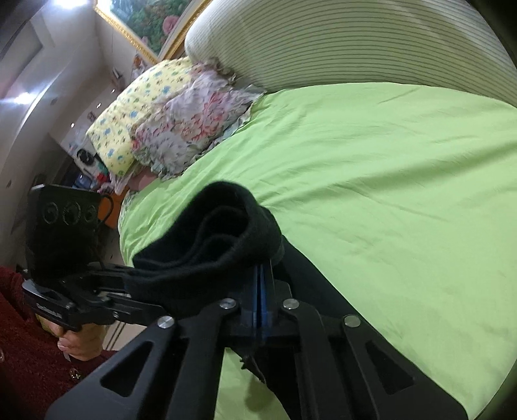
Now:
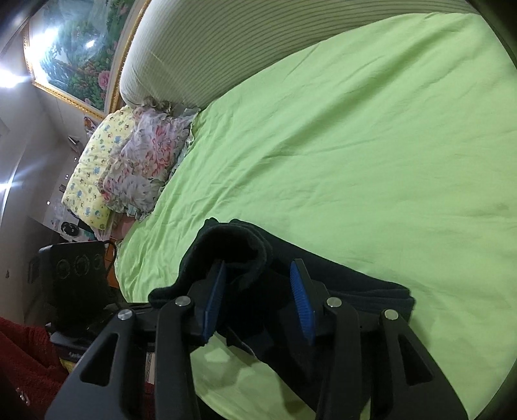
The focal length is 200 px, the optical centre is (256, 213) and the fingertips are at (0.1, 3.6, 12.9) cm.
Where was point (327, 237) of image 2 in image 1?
[374, 299]
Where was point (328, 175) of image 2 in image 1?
[393, 236]
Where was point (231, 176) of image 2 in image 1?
[288, 184]
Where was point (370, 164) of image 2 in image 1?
[434, 245]
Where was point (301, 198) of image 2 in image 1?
[360, 247]
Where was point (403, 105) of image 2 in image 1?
[481, 199]
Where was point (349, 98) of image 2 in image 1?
[439, 166]
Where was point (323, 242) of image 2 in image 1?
[367, 301]
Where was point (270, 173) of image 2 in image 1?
[335, 204]
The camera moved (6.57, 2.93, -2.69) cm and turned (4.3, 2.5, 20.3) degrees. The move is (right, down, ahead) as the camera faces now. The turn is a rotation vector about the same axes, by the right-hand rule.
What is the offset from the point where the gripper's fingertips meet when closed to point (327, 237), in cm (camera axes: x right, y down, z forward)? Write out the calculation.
In image 1: (374, 299)
Lens distortion: too large to triangulate
Depth ≈ 19.2 cm
Right of the camera ≈ 7.2 cm
Down from the camera ≈ 2.4 cm
From the fingertips = (right, down, depth) − fingertips = (7.2, 2.4, 19.2) − (0.1, 3.6, 12.9) = (7.1, -1.2, 6.3) cm
Between the fingers? no
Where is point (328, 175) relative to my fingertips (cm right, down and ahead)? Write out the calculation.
In image 1: (393, 236)
Lens distortion: too large to triangulate
Depth ≈ 21.2 cm
Right of the camera ≈ 8.1 cm
Down from the camera ≈ -4.2 cm
From the fingertips = (right, down, depth) − fingertips = (8.1, -4.2, 21.2) − (0.1, 3.6, 12.9) = (8.0, -7.8, 8.3) cm
Between the fingers? no
